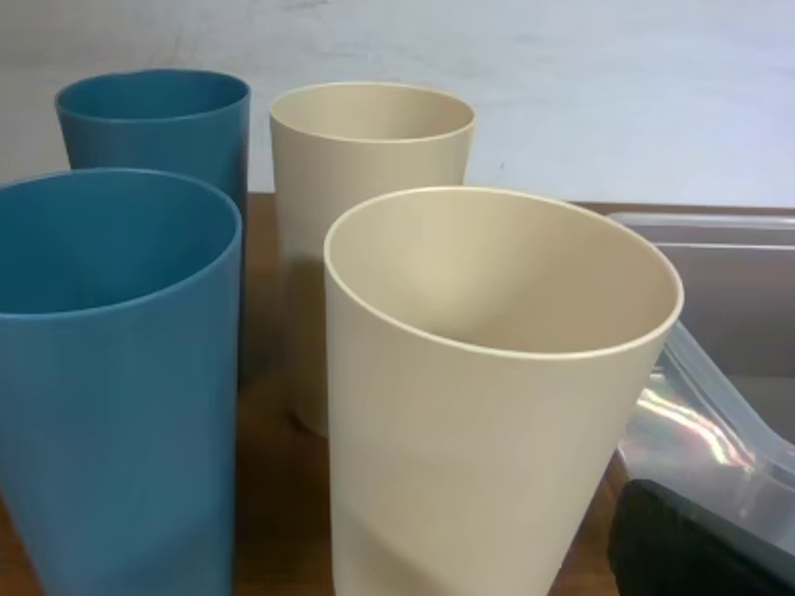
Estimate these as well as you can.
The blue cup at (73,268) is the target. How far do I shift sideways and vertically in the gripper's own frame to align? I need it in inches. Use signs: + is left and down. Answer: (+3.2, +0.9)
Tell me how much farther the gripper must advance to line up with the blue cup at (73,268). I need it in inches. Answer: 5.4
